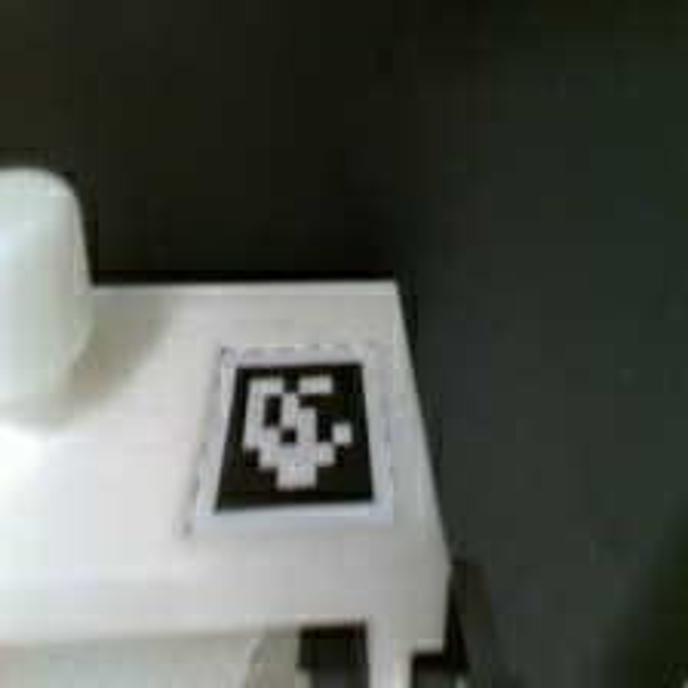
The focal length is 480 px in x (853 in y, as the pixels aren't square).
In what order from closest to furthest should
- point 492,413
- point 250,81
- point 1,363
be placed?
point 1,363 → point 250,81 → point 492,413

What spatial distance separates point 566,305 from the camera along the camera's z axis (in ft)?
0.348

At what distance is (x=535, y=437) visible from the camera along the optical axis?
11.5 centimetres

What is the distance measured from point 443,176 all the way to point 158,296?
5.8 cm

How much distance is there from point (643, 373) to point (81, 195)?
122mm

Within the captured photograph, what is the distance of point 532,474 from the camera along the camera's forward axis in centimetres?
11.8

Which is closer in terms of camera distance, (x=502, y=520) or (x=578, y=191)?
(x=578, y=191)

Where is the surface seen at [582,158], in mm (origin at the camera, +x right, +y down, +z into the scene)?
(47, -20, 97)

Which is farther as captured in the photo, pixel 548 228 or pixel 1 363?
pixel 548 228

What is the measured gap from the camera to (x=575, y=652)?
13.6 centimetres

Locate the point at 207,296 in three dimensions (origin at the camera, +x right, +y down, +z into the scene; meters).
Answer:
(-0.028, -0.005, 0.095)

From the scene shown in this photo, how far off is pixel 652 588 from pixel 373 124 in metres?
0.106

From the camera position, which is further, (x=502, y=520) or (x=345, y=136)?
(x=502, y=520)

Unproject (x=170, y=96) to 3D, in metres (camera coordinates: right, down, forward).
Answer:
(-0.032, -0.025, 0.088)

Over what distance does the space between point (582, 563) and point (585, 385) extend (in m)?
0.032

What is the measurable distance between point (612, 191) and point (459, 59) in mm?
37

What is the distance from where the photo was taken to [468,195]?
3.83 inches

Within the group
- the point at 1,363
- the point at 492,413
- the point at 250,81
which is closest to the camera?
the point at 1,363

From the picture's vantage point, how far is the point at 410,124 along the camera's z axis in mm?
93

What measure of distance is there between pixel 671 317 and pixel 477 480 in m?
0.047

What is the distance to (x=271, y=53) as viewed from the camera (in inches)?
3.43

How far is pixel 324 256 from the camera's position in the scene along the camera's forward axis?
98 mm

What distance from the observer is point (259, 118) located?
0.090 meters
